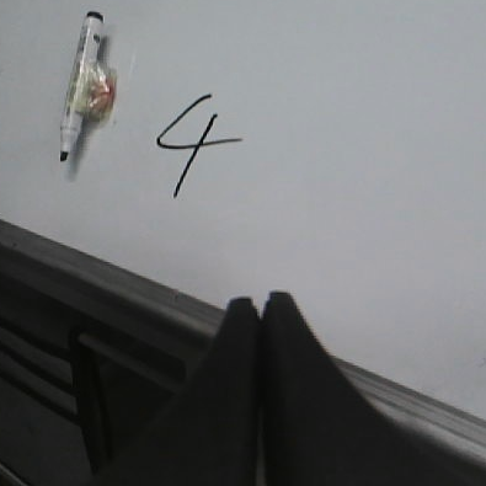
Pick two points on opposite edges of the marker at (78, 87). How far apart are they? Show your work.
Real span ≈ 12.6 cm
Opposite edges: (62, 160), (96, 13)
Span in the image = √((96 − 62)² + (160 − 13)²) = 151 px
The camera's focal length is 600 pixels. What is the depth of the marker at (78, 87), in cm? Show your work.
Depth = focal length × real span ÷ span in the image = 600 × 12.6 ÷ 151 = 50.1 cm
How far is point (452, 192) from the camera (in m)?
0.318
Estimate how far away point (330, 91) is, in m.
0.379
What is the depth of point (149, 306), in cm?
38.7
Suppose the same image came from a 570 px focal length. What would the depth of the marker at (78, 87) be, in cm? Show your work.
Depth = focal length × real span ÷ span in the image = 570 × 12.6 ÷ 151 = 47.6 cm
